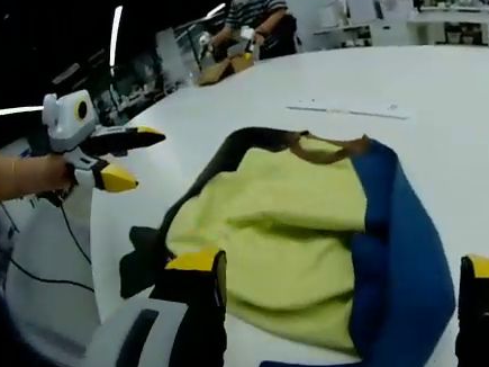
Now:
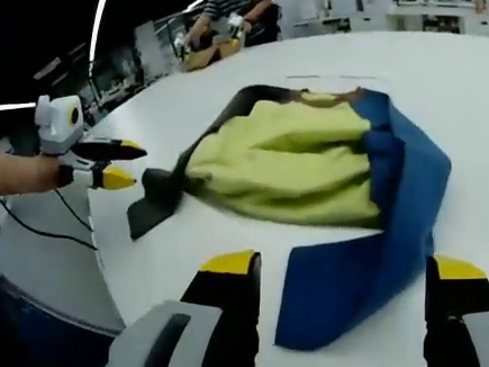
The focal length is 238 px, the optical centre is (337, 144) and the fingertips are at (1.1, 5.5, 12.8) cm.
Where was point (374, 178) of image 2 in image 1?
[356, 305]
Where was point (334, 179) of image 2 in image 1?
[311, 297]
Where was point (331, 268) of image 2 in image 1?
out of view
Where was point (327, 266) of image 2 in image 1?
out of view
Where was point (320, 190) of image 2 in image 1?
[295, 309]
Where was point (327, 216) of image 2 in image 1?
[303, 337]
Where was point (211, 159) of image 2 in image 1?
[187, 235]
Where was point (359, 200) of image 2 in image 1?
[337, 327]
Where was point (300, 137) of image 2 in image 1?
[284, 218]
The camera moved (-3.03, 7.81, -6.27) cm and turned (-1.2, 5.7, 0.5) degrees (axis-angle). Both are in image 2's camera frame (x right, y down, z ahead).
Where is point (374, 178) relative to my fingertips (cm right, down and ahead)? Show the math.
Match in image 1: (356, 305)
Lens distortion: too large to triangulate
Depth ≈ 19.6 cm
Right of the camera = (x − centre x) × depth / focal length = (374 − 337) × 19.6 / 238 = 3.0 cm
Down from the camera = (y − centre y) × depth / focal length = (178 − 144) × 19.6 / 238 = 2.8 cm
Offset = (right, down, depth) − fingertips = (3.0, 2.8, 19.6) − (1.1, 5.5, 12.8) = (1.9, -2.7, 6.8) cm
Would closing now pinch that exact spot? no
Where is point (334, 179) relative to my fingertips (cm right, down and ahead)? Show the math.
Match in image 1: (311, 297)
Lens distortion: too large to triangulate
Depth ≈ 21.1 cm
Right of the camera = (x − centre x) × depth / focal length = (334 − 337) × 21.1 / 238 = -0.3 cm
Down from the camera = (y − centre y) × depth / focal length = (179 − 144) × 21.1 / 238 = 3.1 cm
Offset = (right, down, depth) − fingertips = (-0.3, 3.1, 21.1) − (1.1, 5.5, 12.8) = (-1.4, -2.4, 8.3) cm
Would closing now pinch that exact spot? no
